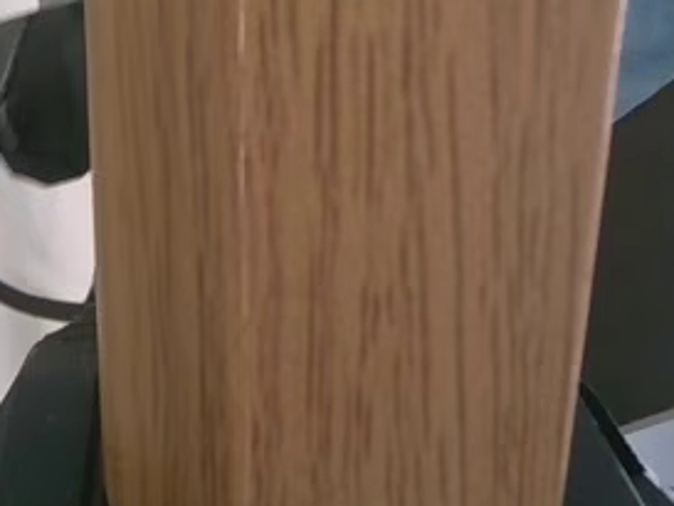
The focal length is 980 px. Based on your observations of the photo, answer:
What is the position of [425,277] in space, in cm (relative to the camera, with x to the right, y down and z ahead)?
(0.5, 0.1, 5.8)

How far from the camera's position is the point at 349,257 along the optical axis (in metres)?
0.057

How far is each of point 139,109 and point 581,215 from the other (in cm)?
2.7

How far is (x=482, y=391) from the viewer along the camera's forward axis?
0.060 metres

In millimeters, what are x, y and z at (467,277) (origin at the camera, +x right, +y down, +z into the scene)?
(7, 1, 59)

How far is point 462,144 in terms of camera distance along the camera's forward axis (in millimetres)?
58

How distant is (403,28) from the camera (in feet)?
0.184

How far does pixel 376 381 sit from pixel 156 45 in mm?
24

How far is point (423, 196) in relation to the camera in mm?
58

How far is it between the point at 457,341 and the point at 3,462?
3.1cm

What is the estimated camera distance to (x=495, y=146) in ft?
0.191

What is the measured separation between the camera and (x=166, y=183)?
57 millimetres

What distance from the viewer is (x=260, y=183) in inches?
2.18

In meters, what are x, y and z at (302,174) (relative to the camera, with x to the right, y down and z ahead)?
(-0.002, -0.004, 0.056)

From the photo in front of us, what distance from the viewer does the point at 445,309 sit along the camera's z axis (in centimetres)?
5.9
